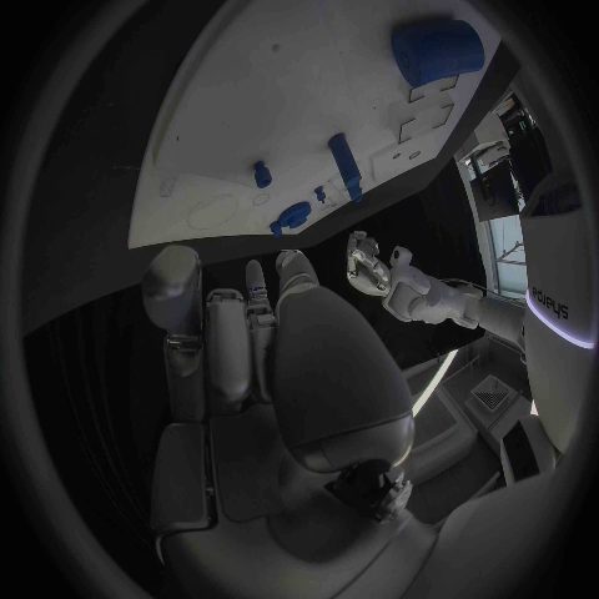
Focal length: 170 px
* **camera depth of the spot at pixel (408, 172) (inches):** 11.6
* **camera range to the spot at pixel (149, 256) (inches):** 6.2
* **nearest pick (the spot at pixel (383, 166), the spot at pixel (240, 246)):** spot at pixel (383, 166)
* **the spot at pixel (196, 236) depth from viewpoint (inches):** 7.6
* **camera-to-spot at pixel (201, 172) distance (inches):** 3.7
